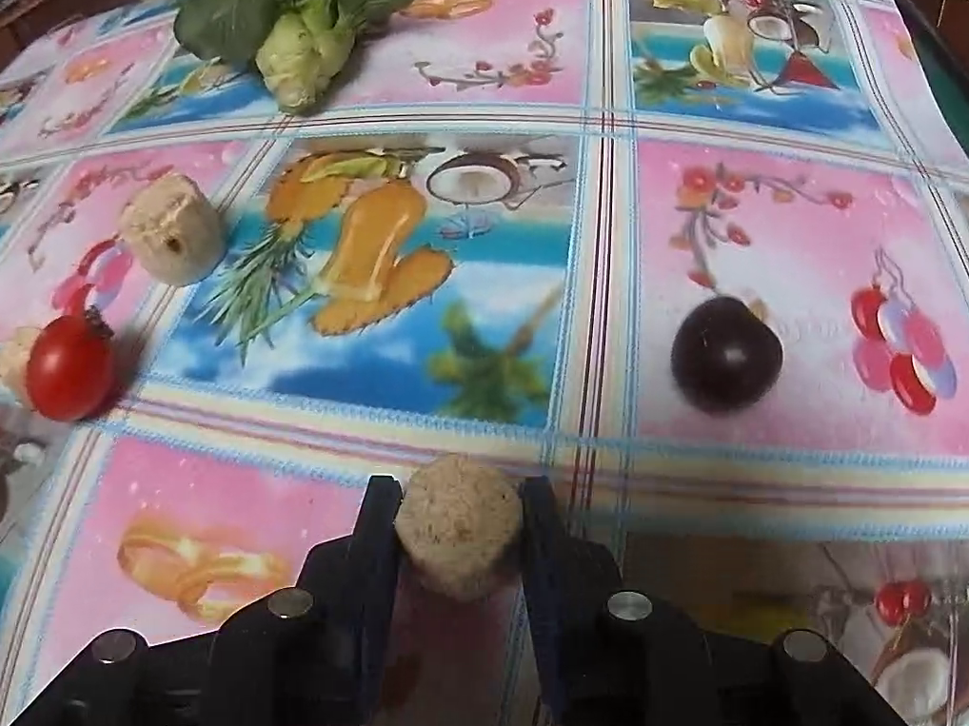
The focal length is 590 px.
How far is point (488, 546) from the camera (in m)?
0.097
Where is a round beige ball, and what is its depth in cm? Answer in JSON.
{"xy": [463, 535], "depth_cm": 9.7}
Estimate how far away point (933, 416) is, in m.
0.123
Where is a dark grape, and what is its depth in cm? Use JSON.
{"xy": [726, 368], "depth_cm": 12.4}
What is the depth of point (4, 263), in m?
0.225
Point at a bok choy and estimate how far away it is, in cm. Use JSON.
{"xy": [296, 2], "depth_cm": 23.4}
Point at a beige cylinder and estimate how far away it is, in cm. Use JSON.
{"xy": [169, 232], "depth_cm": 17.4}
